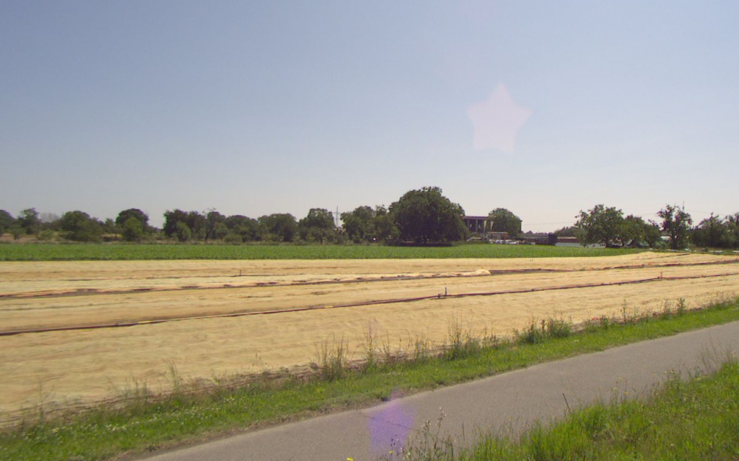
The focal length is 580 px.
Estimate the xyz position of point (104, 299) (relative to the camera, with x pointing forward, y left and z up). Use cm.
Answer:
(2118, 942, -239)

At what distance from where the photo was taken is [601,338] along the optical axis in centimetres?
1119

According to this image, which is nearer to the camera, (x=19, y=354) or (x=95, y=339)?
(x=19, y=354)

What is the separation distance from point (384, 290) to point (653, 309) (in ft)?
38.4

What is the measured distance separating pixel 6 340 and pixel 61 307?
6.31 metres

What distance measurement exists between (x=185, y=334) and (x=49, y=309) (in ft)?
24.3

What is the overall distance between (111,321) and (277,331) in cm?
543

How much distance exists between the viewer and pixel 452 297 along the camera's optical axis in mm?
22519

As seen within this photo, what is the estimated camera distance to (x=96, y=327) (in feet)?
51.0

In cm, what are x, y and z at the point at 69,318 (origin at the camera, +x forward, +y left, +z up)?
(1670, 840, -238)

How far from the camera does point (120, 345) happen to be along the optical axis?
40.6 ft

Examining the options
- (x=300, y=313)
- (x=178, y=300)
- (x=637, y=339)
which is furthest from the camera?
(x=178, y=300)

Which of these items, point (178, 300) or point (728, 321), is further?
point (178, 300)

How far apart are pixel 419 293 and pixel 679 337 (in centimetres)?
1314

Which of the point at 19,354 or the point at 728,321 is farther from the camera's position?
the point at 728,321

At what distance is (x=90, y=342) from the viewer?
1263 cm

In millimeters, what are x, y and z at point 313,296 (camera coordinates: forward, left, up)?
(23415, 2224, -2575)

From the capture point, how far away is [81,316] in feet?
57.4

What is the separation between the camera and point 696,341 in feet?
36.3

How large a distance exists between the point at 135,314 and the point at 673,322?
14567 millimetres

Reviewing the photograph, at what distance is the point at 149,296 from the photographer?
905 inches

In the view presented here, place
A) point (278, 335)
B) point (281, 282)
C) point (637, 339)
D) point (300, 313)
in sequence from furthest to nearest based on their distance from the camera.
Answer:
point (281, 282) > point (300, 313) > point (278, 335) > point (637, 339)

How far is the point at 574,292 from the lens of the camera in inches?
973
